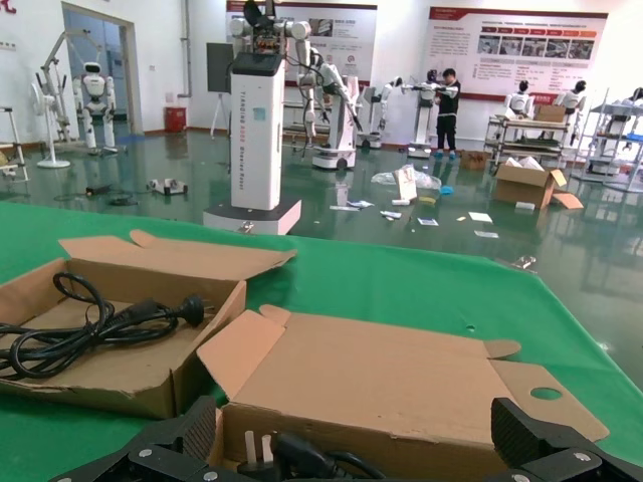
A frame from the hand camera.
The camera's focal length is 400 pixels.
Operator: Is the surface at (x=135, y=185) more than 6 feet from where the picture was taken?
A) No
B) Yes
Robot: B
Operator: Looking at this photo, what's the depth of the surface at (x=478, y=104)?
A) 20.8 feet
B) 13.0 feet
C) 8.1 feet
Robot: A
Operator: What's the camera's distance to the surface at (x=29, y=247)?
A) 0.3 feet
B) 2.2 feet
C) 1.1 feet
D) 0.6 feet
Robot: B
Operator: What's the z-distance of the surface at (x=492, y=100) from the camera?
A) 20.6 feet
B) 40.1 feet
Robot: A
Operator: Which is nearest the camera out of the surface at (x=161, y=187) and the surface at (x=169, y=68)?
A) the surface at (x=161, y=187)
B) the surface at (x=169, y=68)
Robot: A
